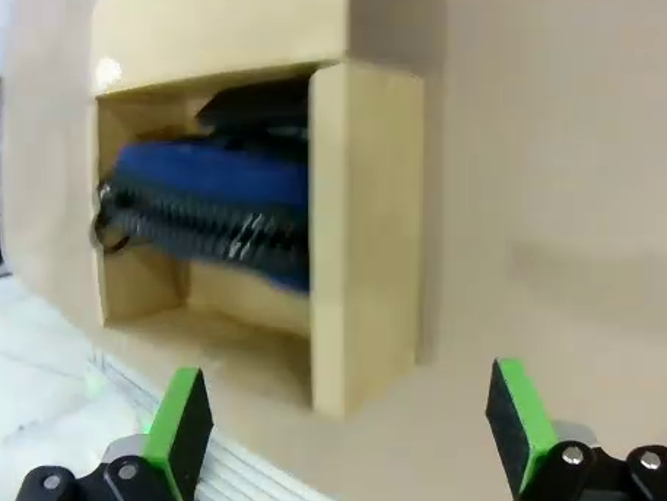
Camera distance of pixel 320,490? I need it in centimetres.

Roughly 41.0 cm.

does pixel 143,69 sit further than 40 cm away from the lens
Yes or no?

No.

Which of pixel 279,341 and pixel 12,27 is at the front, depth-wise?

Pixel 279,341.

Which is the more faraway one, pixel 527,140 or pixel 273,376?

Pixel 273,376.

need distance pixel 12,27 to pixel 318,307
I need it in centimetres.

Roughly 71.5 cm.

